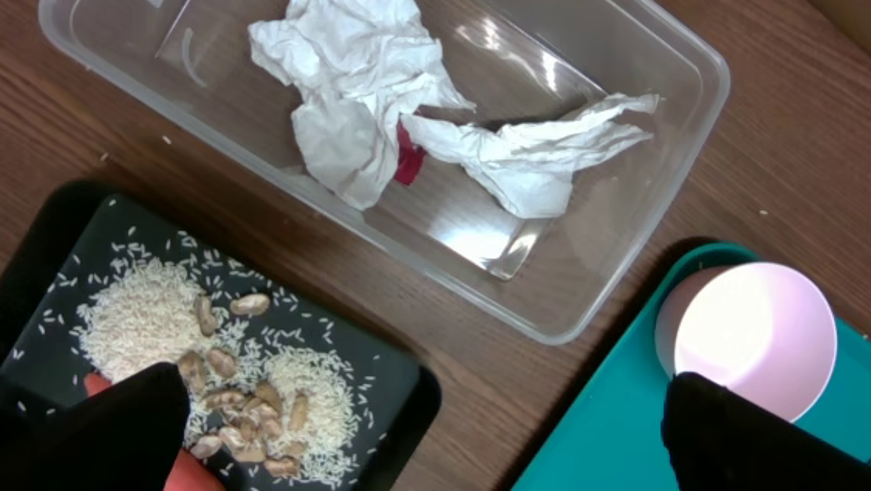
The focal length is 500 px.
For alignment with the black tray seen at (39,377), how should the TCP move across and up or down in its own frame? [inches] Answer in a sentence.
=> To line the gripper up with the black tray seen at (39,377) in its own frame, it should move 10.2 inches left and 6.7 inches down.
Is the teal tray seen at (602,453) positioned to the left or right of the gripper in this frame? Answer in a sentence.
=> To bring the tool in line with the teal tray seen at (602,453), nudge it right.
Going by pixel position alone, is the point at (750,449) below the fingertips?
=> Yes.
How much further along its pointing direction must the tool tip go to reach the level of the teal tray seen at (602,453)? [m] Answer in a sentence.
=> Depth-wise, along the approach, the teal tray seen at (602,453) lies in front of the fingers by 0.195 metres.
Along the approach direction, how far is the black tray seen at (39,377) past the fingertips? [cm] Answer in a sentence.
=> The axial distance from the jaws to the black tray seen at (39,377) is 17.8 centimetres.
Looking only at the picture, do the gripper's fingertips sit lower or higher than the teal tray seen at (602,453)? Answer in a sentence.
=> In the picture, the gripper's fingertips appear higher than the teal tray seen at (602,453).
